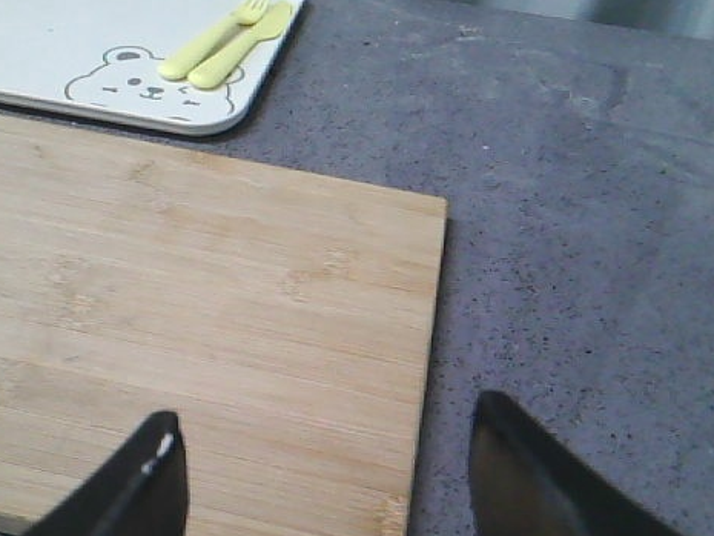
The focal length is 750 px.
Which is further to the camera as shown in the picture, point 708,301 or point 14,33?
point 14,33

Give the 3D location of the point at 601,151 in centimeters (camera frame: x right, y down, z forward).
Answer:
(16.6, -8.0, 52.5)

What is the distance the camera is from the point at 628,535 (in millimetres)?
77

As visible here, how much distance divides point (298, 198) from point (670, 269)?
0.694ft

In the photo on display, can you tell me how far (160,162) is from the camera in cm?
42.9

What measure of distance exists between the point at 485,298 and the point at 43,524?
332 millimetres

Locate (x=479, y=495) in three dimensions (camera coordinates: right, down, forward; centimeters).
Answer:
(1.7, 3.2, 11.0)

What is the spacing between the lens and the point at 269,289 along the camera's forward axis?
14.23 inches

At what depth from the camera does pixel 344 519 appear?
278 millimetres

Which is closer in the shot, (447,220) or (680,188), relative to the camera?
(447,220)

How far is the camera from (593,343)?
1.257 feet

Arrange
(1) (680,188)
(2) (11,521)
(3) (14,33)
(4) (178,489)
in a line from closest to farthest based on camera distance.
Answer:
1. (4) (178,489)
2. (2) (11,521)
3. (1) (680,188)
4. (3) (14,33)

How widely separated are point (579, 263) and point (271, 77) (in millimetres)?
263

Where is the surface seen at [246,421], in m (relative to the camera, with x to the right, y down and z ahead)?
(-0.044, 0.062, 0.303)

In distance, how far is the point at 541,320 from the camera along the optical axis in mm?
391

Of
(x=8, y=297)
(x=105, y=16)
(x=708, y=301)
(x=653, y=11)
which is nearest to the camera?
(x=8, y=297)

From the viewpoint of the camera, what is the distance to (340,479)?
0.290m

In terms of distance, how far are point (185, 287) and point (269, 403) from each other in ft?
0.256

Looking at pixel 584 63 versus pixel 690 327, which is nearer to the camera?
pixel 690 327

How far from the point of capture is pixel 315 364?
33.0 cm

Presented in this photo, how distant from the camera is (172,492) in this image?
99mm

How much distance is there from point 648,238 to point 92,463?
0.333 metres

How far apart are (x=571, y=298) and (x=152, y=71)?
0.329m
